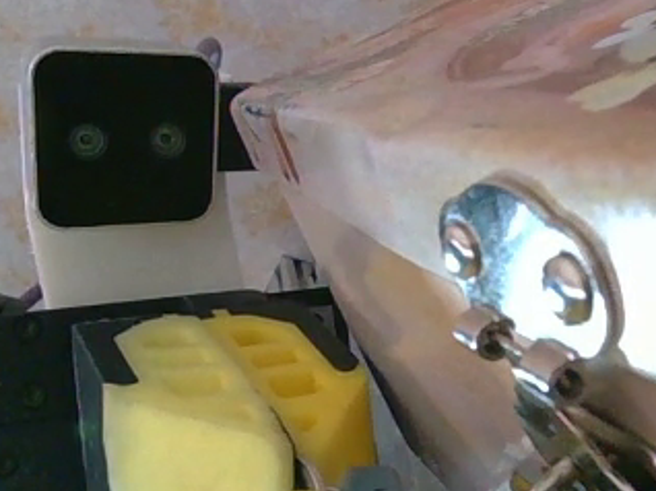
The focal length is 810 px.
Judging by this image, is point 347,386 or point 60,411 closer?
point 347,386

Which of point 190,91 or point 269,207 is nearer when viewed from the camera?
point 190,91

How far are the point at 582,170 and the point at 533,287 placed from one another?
15 millimetres

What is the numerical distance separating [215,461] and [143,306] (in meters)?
0.073

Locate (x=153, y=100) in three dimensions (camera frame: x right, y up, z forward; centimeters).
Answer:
(-3.9, 3.3, 18.7)

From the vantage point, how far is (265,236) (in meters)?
0.751

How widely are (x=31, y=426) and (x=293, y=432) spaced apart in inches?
3.07

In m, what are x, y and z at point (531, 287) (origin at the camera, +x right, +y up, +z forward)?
(0.021, -0.004, 0.081)

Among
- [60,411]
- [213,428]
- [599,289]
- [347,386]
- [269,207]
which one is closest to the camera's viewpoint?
[599,289]

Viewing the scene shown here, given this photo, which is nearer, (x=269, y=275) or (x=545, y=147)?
(x=545, y=147)

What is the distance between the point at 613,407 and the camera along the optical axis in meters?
0.078

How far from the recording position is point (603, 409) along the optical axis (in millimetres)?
79

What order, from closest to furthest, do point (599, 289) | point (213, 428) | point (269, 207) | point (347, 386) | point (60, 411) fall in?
point (599, 289) → point (213, 428) → point (347, 386) → point (60, 411) → point (269, 207)

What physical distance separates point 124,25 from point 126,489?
1.829ft

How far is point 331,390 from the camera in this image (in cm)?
15.0

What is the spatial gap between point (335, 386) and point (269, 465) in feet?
0.095

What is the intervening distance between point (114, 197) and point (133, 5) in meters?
0.485

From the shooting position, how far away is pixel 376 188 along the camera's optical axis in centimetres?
11.3

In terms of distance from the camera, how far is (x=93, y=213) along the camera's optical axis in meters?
0.190

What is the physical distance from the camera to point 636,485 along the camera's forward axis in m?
0.076

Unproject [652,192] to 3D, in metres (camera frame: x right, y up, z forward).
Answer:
(0.026, 0.004, 0.063)

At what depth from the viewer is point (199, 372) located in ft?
0.496

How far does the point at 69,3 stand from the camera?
625mm
